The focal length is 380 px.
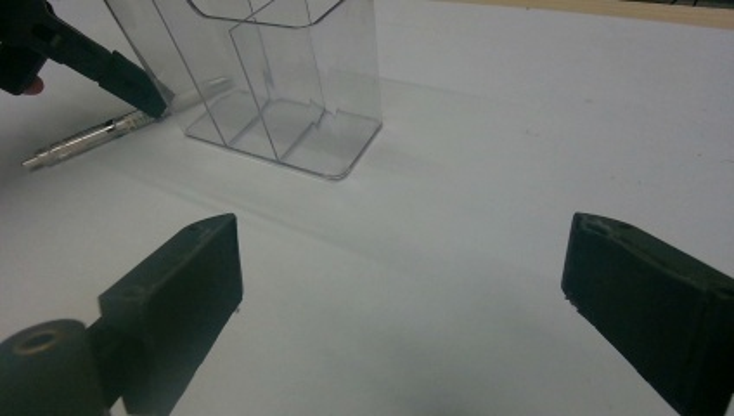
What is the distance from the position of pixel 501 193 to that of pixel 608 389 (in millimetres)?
96

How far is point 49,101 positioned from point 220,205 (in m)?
0.220

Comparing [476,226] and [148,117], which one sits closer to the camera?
[476,226]

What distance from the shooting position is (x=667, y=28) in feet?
0.915

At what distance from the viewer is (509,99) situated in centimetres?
24.4

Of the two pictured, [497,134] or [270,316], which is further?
[497,134]

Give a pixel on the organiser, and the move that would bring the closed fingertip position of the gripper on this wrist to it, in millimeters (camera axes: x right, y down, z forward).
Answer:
(277, 78), offset (-49, -65, 59)

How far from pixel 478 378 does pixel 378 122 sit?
155 millimetres

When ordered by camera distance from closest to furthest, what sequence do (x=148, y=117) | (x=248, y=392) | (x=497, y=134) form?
(x=248, y=392) → (x=497, y=134) → (x=148, y=117)

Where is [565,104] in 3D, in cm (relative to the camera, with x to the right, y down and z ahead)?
(12.5, -6.4, 23.6)

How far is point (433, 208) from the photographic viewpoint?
193 mm

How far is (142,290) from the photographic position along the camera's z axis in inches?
2.42

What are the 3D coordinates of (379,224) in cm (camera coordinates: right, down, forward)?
(0.7, 0.9, 19.0)

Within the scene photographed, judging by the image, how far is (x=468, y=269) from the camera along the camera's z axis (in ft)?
0.553

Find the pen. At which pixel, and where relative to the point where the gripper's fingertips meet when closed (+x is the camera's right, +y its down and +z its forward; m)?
(87,137), offset (-0.194, -0.053, 0.135)

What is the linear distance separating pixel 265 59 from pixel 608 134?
19.1 centimetres

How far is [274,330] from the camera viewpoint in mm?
159

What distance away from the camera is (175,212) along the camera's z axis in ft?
0.689

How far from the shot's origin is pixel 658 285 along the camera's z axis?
6.6cm
